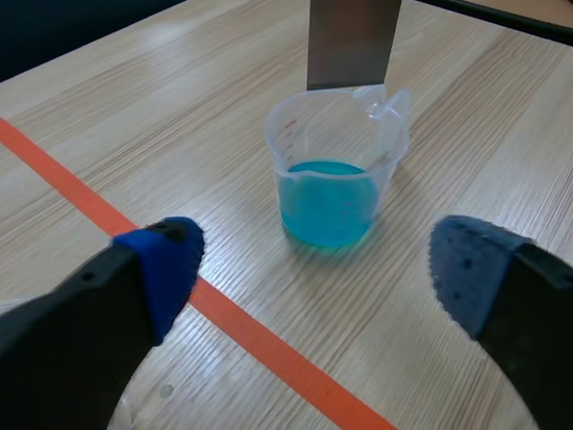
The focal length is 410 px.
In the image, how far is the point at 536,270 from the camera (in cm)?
8.6

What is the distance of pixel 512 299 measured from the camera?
92 millimetres

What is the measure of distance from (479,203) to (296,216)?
6.39 inches

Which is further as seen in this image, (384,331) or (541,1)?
(541,1)

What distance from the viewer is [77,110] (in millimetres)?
425

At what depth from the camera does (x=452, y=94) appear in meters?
0.444

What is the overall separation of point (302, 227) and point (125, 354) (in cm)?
21.0

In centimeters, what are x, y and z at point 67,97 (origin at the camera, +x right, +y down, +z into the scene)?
(-23.9, -12.9, 44.2)

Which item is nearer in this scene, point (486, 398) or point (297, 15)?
point (486, 398)

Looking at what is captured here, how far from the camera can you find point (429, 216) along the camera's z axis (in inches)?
13.06

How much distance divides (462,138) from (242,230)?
9.19 inches

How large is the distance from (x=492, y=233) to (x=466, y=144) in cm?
32.0

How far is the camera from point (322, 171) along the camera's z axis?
333 mm

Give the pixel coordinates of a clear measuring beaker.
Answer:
[335, 168]

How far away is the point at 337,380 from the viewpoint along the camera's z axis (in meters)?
0.247

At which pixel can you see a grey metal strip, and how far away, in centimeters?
(354, 22), 19.6 centimeters

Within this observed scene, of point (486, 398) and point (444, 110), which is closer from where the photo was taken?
point (486, 398)

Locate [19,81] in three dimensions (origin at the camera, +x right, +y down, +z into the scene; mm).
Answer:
(-306, -153, 463)

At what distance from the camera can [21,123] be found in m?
0.412
